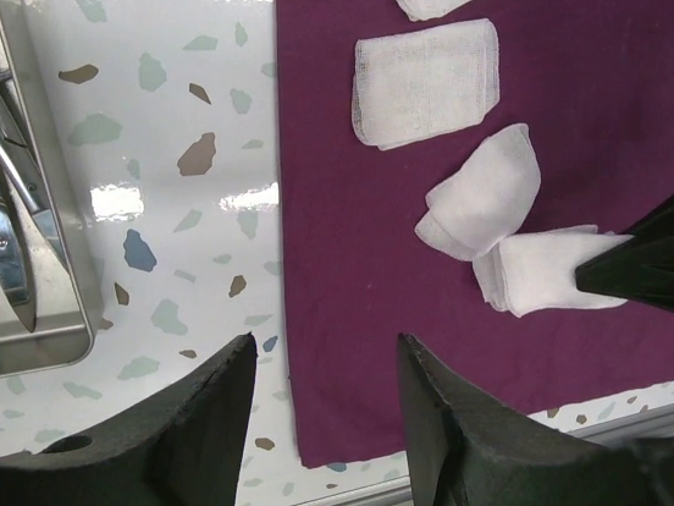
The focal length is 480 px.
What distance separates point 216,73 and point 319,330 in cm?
13.9

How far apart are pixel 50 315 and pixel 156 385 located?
6.3cm

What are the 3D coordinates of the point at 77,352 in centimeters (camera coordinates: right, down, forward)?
(-11.4, 4.4, 21.0)

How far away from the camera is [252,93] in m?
0.209

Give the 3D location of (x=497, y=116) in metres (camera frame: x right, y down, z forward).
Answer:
(0.083, -0.070, 0.243)

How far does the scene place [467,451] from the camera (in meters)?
0.065

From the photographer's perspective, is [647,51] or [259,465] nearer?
[647,51]

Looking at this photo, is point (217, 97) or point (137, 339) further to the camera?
point (137, 339)

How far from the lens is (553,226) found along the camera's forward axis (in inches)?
11.14

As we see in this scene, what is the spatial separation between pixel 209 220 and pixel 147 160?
38mm

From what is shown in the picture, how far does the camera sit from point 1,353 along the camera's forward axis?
214mm

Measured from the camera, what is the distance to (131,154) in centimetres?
20.5

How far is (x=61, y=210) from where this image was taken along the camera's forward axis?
198mm

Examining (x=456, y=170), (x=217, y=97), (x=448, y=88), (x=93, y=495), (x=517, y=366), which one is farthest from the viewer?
(x=517, y=366)

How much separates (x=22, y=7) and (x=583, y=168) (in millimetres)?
277

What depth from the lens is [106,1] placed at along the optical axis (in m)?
0.182

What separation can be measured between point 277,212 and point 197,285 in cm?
5.4

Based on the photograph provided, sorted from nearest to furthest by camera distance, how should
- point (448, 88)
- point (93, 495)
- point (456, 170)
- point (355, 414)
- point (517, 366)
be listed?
point (93, 495), point (448, 88), point (456, 170), point (355, 414), point (517, 366)

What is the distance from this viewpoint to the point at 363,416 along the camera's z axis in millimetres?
295

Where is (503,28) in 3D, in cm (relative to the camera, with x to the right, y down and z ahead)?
(8.0, -10.7, 22.6)

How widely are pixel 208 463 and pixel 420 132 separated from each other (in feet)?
0.600

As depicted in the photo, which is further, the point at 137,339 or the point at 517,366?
the point at 517,366

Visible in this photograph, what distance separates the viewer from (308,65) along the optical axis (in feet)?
0.685
